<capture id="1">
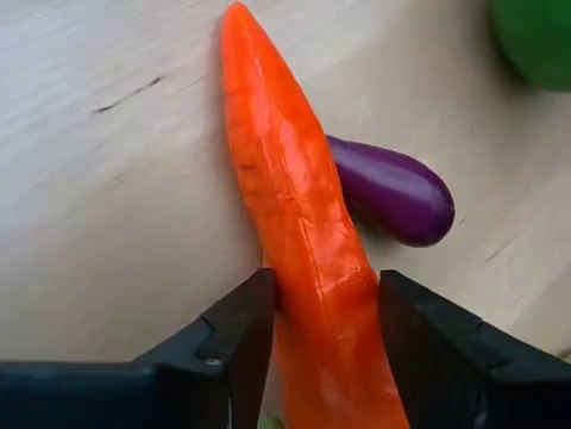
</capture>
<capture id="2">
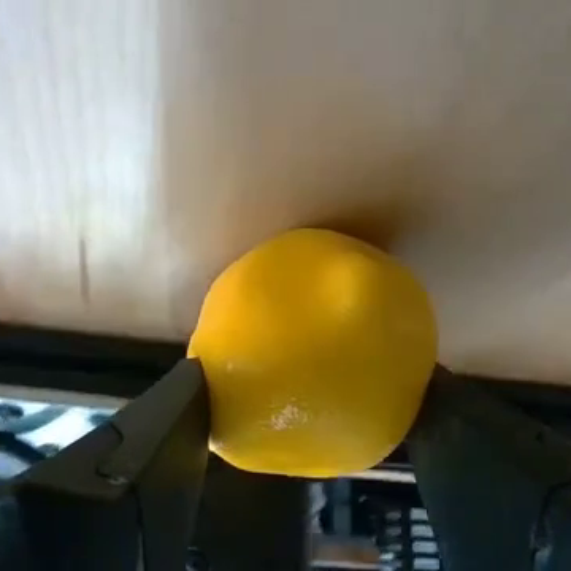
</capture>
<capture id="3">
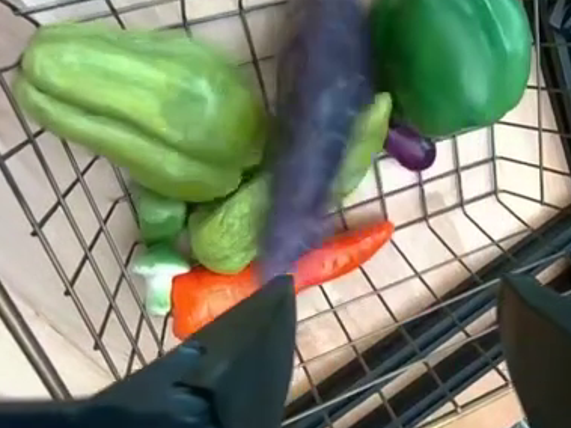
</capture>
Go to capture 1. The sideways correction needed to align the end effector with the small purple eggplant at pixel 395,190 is 2.9 cm to the right.
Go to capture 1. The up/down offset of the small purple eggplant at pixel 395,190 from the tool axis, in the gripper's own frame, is 2.0 cm up.
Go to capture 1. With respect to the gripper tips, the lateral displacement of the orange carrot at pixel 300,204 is 0.5 cm to the left.
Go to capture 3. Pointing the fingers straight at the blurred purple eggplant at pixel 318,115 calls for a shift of 2.3 cm to the left and 2.0 cm up.
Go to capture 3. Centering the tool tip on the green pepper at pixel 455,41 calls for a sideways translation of 3.9 cm to the right.
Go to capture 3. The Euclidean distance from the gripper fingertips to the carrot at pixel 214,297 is 17.2 cm.
